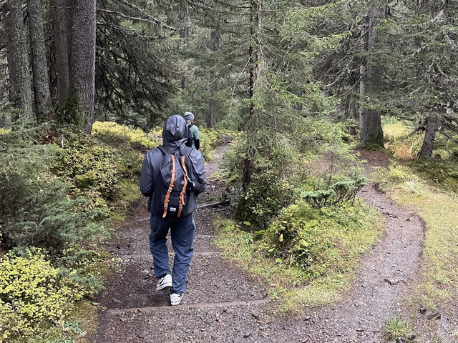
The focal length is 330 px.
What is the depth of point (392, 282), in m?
4.586
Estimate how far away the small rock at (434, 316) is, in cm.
385.2
